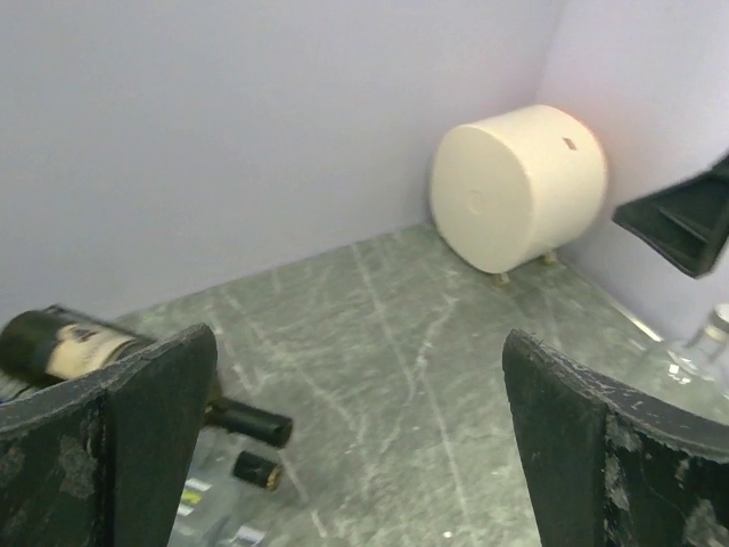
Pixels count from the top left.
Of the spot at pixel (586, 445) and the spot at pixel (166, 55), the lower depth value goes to the spot at pixel (586, 445).
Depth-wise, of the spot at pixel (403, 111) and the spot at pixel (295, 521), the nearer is the spot at pixel (295, 521).
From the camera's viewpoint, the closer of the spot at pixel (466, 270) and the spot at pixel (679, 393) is the spot at pixel (679, 393).
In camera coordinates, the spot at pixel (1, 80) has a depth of 49.5 cm.
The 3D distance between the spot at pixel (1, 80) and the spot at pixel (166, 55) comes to 16.1 cm.
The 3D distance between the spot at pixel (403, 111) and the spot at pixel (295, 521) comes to 59.2 cm.
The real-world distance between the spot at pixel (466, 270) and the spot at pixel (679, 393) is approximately 38.9 cm.
